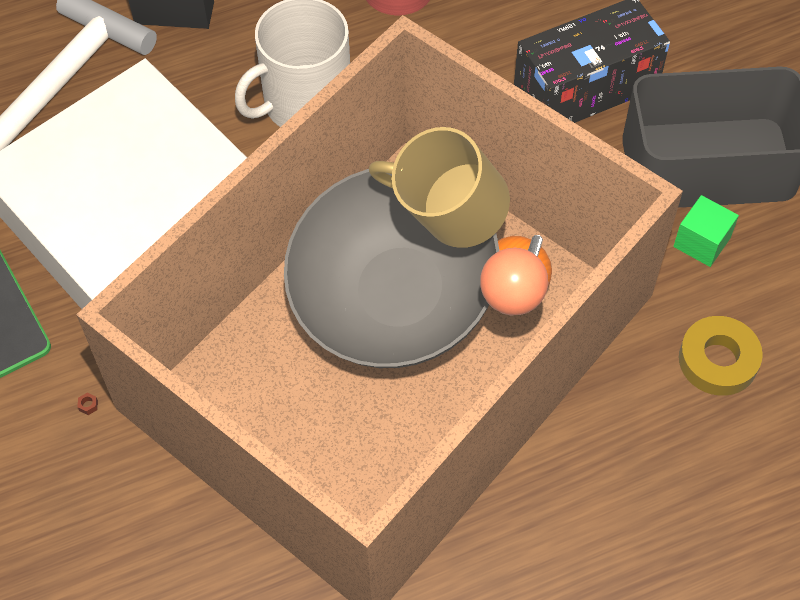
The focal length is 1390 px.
camera-to-box at column 110, row 178 distance	1.27 metres
distance from the box at column 110, row 178 to the ball at column 514, row 281	0.40 metres
distance camera to point column 793, row 156	1.28 metres
